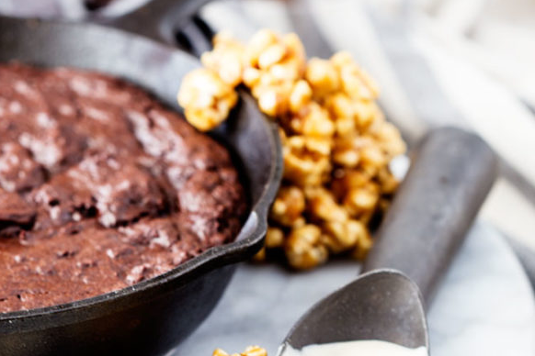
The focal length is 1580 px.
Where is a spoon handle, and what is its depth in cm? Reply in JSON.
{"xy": [434, 205], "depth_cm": 56.9}
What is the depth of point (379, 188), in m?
0.611
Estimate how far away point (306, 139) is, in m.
0.577
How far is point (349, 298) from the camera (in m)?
0.516
